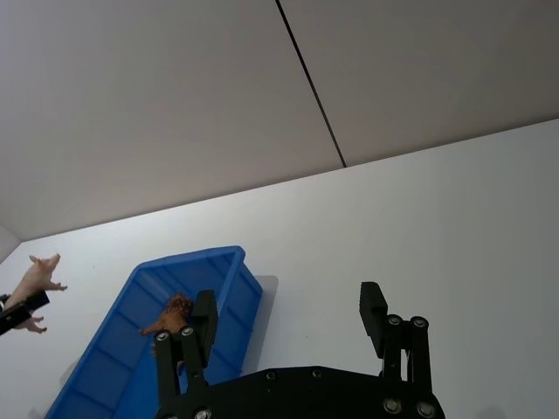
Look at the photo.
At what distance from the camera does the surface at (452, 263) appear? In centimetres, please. The depth is 36.0 centimetres.
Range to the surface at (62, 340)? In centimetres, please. It's about 54.7 centimetres away.
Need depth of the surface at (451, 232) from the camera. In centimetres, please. Its depth is about 38.9 centimetres.
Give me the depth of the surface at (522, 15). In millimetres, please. Maybe 391 millimetres.
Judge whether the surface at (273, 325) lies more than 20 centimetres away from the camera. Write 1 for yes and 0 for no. 1
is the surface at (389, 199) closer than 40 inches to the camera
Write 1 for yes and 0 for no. 1
